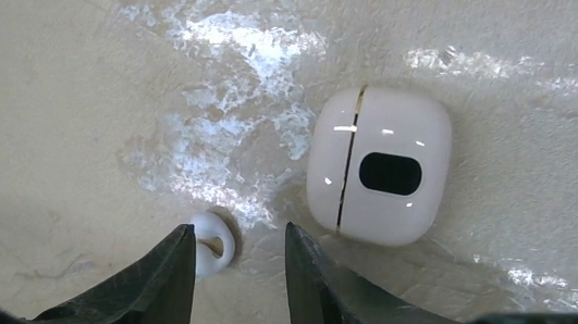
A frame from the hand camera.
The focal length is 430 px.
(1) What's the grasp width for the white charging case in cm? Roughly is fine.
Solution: 4 cm
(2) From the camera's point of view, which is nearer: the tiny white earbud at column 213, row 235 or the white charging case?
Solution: the white charging case
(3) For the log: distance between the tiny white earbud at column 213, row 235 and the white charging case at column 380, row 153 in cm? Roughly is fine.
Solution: 8 cm
